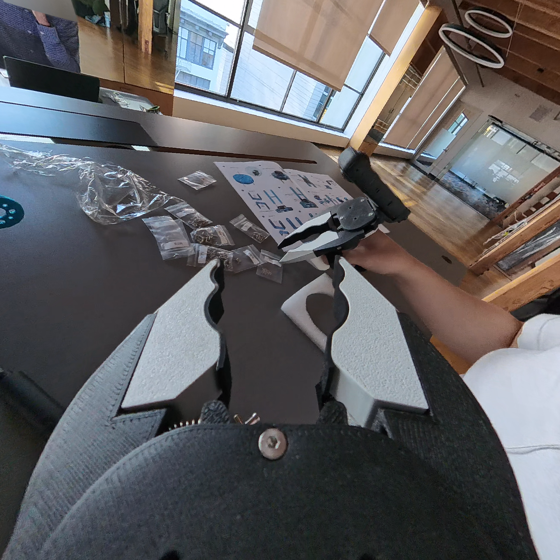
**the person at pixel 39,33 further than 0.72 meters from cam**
yes

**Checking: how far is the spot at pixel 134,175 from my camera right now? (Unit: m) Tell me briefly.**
I'd say 0.370 meters.

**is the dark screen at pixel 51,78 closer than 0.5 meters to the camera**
no

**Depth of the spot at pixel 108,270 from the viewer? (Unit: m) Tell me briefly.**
It's roughly 0.257 meters from the lens.

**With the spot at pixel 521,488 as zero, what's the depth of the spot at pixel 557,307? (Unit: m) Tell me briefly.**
It's 1.789 meters deeper.

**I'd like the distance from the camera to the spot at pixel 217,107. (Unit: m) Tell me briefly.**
The depth is 3.336 meters.

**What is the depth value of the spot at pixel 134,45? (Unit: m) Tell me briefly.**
Around 2.118 meters.

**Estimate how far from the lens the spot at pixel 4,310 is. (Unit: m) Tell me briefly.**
That's 0.197 meters.

